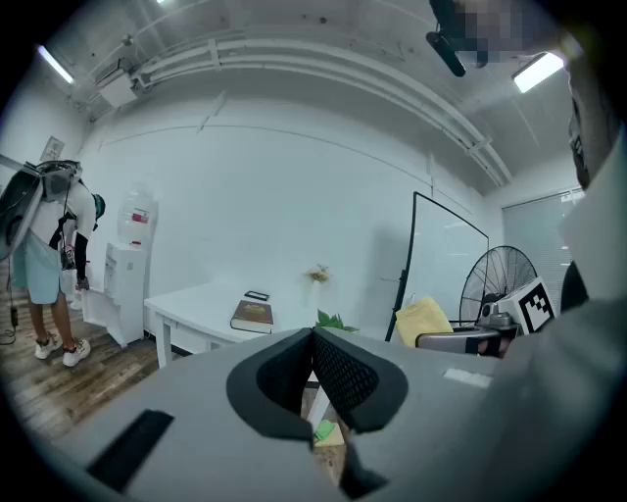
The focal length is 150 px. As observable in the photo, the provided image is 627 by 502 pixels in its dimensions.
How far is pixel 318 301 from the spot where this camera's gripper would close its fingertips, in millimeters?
1049

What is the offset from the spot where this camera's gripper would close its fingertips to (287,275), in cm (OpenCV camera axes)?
(-20.4, 13.2, 97.5)

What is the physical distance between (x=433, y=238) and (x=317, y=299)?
1017 millimetres

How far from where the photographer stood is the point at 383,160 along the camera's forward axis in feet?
4.250

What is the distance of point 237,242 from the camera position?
105.5 cm

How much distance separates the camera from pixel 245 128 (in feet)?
3.730

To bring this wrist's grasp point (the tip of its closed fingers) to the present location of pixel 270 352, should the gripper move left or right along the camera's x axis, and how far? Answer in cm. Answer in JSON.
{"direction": "left", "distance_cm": 3.1}

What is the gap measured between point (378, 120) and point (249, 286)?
7.462ft

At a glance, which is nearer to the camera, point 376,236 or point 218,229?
point 218,229

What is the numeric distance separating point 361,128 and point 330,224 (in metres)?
1.187

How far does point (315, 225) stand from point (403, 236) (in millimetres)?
823

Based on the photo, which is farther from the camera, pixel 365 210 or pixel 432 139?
pixel 432 139

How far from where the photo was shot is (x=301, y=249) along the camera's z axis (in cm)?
111.4

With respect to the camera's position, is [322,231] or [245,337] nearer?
[245,337]

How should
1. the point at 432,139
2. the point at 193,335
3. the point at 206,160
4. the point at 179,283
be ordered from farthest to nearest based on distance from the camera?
the point at 432,139, the point at 206,160, the point at 179,283, the point at 193,335

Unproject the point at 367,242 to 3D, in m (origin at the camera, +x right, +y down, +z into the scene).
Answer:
(0.453, -0.064, 1.191)

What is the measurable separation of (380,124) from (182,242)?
240.8 cm

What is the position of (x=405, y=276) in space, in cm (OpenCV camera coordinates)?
(60.3, 17.0, 87.7)

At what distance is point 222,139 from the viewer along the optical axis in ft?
3.613

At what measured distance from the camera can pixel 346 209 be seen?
118.9 centimetres

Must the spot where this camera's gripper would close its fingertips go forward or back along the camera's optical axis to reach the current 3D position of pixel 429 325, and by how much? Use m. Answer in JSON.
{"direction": "forward", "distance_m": 0.048}

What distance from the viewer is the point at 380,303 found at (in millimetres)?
1169

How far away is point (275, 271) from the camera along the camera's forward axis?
1077 millimetres

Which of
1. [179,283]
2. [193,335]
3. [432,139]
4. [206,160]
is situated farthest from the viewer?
[432,139]

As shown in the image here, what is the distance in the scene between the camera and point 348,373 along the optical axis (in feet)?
0.214

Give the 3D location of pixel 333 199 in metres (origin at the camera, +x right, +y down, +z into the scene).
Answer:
(0.165, -0.422, 1.182)

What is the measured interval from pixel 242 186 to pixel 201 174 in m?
0.456
